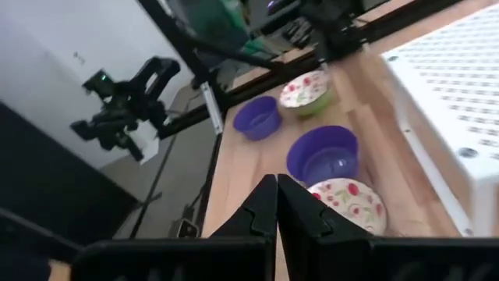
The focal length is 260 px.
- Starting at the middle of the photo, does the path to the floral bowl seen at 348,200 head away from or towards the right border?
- Towards.
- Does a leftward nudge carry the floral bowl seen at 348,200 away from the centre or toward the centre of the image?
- Toward the centre.
